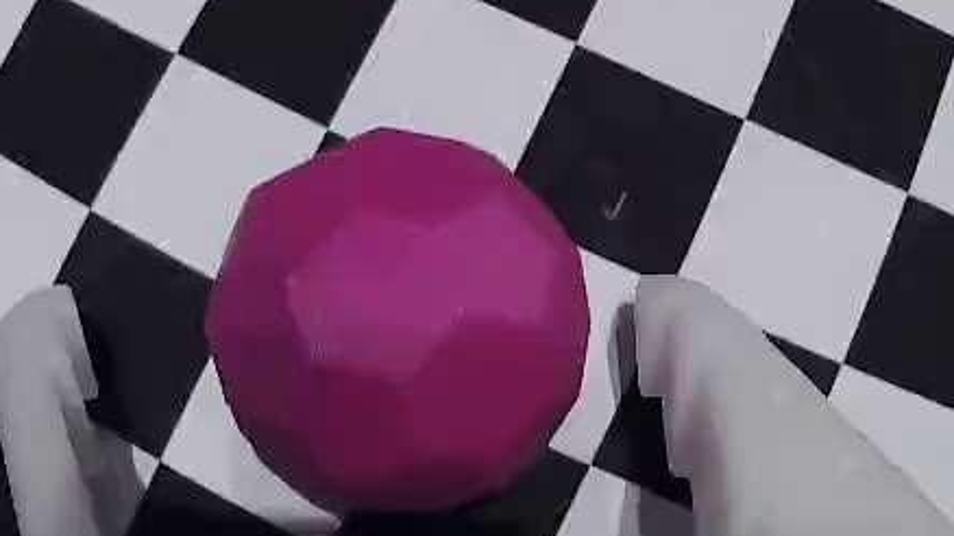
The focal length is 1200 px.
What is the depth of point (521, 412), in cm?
9.4
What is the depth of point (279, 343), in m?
0.091
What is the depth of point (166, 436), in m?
0.116
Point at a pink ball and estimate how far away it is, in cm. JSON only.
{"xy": [397, 317], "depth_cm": 9.0}
